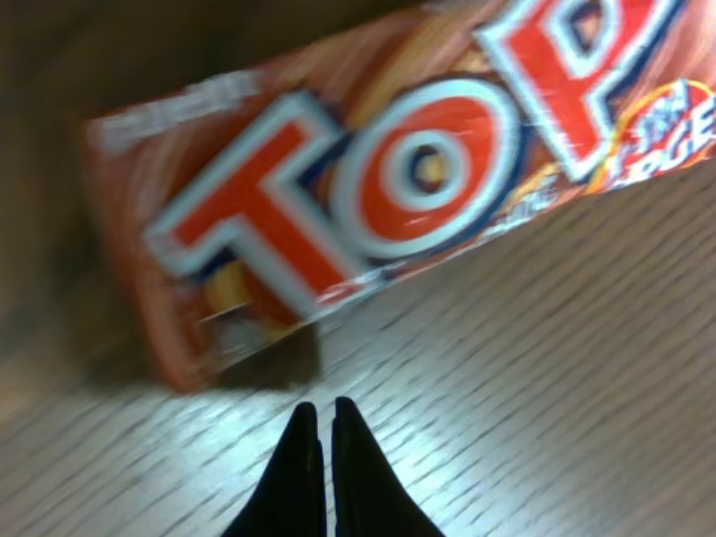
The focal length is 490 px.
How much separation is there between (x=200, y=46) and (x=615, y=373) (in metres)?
0.127

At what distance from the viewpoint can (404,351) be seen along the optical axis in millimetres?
116

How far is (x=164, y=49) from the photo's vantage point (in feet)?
0.290

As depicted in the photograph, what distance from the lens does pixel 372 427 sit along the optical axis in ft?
0.392

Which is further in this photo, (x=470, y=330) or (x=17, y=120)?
(x=470, y=330)

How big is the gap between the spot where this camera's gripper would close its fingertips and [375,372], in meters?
0.027

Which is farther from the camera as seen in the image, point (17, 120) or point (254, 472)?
point (254, 472)

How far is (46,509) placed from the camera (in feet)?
0.347

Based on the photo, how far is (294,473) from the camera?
6.8 cm

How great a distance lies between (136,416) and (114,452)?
0.011 m

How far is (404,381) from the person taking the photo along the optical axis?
4.66 inches

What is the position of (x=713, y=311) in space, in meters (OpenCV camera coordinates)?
(0.092, 0.011, 0.134)

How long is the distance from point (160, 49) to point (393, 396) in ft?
0.298

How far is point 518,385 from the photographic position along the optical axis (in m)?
0.126

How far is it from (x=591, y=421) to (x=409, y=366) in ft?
0.182

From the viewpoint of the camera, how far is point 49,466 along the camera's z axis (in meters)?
0.103

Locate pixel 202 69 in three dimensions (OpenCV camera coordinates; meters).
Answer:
(-0.030, -0.038, 0.091)

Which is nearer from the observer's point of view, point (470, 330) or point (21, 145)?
point (21, 145)

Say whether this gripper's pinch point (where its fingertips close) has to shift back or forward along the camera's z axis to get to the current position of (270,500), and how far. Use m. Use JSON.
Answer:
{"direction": "back", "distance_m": 0.033}

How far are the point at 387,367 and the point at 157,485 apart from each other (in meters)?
0.061

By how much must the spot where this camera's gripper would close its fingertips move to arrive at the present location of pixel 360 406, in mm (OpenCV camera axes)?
(9, -1, 23)

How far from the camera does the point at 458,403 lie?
12.3 centimetres

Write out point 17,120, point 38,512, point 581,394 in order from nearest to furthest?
point 17,120 < point 38,512 < point 581,394

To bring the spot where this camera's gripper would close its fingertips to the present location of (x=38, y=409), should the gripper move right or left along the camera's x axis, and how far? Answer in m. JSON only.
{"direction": "left", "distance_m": 0.061}

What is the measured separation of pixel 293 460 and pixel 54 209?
6.7cm

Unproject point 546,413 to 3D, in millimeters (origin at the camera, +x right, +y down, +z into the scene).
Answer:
(49, 38, 131)

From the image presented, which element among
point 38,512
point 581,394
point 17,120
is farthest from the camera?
point 581,394
